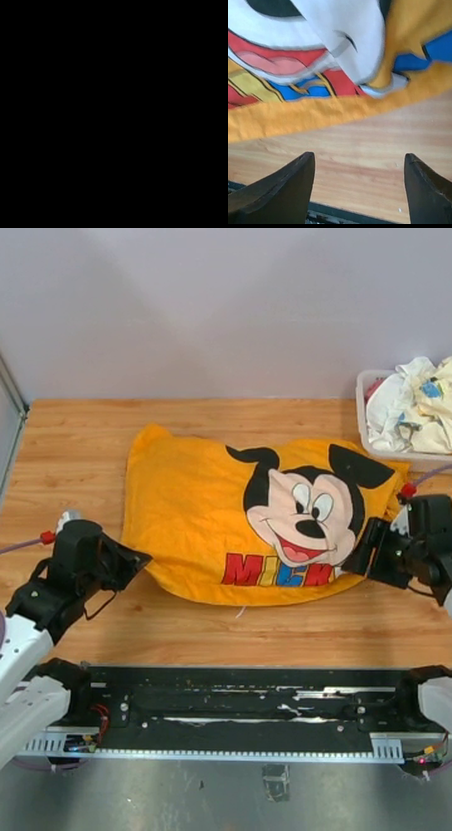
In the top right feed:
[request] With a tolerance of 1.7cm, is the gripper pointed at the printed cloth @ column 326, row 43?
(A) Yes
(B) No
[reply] (B)
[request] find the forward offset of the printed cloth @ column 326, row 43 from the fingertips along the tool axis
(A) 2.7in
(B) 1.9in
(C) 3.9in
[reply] (A)
